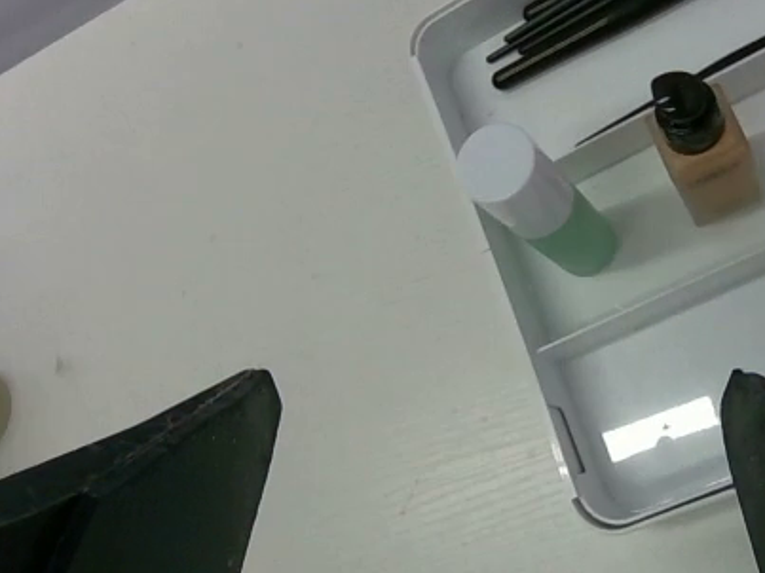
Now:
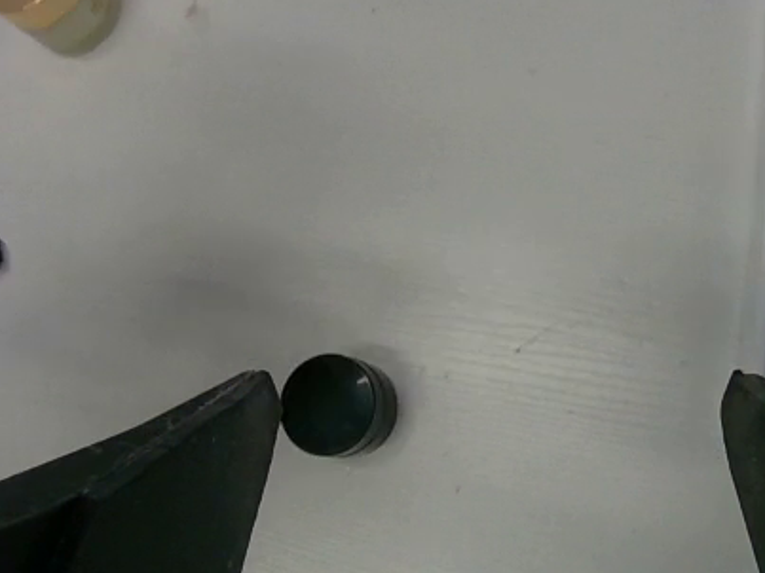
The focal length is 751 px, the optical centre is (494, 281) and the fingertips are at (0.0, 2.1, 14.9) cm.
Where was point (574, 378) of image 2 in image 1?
[454, 513]
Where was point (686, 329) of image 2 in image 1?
[519, 423]
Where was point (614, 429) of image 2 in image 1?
[503, 541]
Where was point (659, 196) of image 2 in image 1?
[448, 323]
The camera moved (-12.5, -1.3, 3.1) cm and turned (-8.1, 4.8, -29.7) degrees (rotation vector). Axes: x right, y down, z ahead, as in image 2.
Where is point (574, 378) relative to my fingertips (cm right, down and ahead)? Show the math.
Match in image 1: (454, 513)
Lens distortion: small
Without the rotation = (454, 513) rotated by (8.1, -4.8, 29.7) degrees = (313, 343)
Shift in x = 313 − 574 = -261 px
Pixels from centre = 313 − 494 = -181 px
Depth = (focal length × move right − pixels from centre × move ahead) ÷ shift = (751 × (-12.5) − (-181) × 3.1) ÷ (-261) = (-9387.5 − (-561.1)) ÷ (-261) = -8826.4 ÷ (-261) = 33.8 cm
Right of the camera = (x − centre x) × depth ÷ focal length = (574 − 494) × 33.8 ÷ 751 = 3.6 cm
Down from the camera = (y − centre y) × depth ÷ focal length = (378 − 281) × 33.8 ÷ 751 = 4.4 cm
From the fingertips = (right, down, depth) − fingertips = (3.6, 4.4, 33.8) − (0.0, 2.1, 14.9) = (3.6, 2.3, 18.9) cm
If I closed now, would that point be between the fingertips? no
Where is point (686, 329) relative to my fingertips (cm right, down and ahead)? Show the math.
Match in image 1: (519, 423)
Lens distortion: small
Without the rotation = (519, 423) rotated by (8.1, -4.8, 29.7) degrees = (413, 298)
Shift in x = 413 − 686 = -273 px
Pixels from centre = 413 − 494 = -81 px
Depth = (focal length × move right − pixels from centre × move ahead) ÷ shift = (751 × (-12.5) − (-81) × 3.1) ÷ (-273) = (-9387.5 − (-251.1)) ÷ (-273) = -9136.4 ÷ (-273) = 33.5 cm
Right of the camera = (x − centre x) × depth ÷ focal length = (686 − 494) × 33.5 ÷ 751 = 8.6 cm
Down from the camera = (y − centre y) × depth ÷ focal length = (329 − 281) × 33.5 ÷ 751 = 2.1 cm
From the fingertips = (right, down, depth) − fingertips = (8.6, 2.1, 33.5) − (0.0, 2.1, 14.9) = (8.6, 0.0, 18.6) cm
If I closed now, would that point be between the fingertips? no
